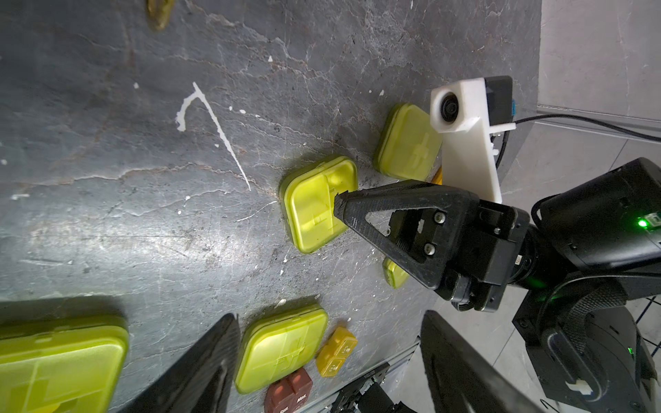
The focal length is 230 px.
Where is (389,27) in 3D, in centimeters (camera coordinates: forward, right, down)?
(18.8, 4.9, -13.0)

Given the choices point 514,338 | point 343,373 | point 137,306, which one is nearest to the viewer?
point 137,306

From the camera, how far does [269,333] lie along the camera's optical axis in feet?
0.696

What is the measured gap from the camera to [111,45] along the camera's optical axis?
0.098 m

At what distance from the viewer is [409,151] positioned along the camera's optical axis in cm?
23.6

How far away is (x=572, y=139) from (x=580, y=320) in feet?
2.303

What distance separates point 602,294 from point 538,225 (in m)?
0.054

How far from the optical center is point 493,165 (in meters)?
0.158

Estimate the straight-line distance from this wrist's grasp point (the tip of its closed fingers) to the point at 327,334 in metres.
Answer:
0.260

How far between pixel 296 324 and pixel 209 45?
224 millimetres

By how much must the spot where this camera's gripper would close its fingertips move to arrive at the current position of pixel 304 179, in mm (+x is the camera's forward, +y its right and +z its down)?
(77, -19, -63)

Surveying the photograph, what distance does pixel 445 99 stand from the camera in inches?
6.65

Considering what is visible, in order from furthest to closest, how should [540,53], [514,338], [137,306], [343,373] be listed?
[514,338] → [540,53] → [343,373] → [137,306]

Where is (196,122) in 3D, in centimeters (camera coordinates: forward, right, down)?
(12.8, -7.4, -3.9)

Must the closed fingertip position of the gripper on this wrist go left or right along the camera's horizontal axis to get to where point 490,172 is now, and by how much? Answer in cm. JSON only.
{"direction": "right", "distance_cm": 11.0}

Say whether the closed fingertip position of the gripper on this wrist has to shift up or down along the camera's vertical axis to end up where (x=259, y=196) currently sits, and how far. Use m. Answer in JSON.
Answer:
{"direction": "up", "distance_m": 0.051}

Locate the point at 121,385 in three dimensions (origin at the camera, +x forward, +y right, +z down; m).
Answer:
(0.159, -0.143, 0.122)

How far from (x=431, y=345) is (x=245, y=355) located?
0.184 meters

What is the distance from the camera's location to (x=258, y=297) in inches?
8.27

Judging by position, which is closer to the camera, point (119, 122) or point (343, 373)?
point (119, 122)

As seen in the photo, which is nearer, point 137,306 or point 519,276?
point 137,306

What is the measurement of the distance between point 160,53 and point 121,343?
0.486 ft

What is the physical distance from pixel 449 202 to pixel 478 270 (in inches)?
1.67

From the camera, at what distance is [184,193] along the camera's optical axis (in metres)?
0.138

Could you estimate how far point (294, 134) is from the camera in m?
0.171

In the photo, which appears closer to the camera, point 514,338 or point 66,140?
point 66,140

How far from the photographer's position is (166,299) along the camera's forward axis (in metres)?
0.156
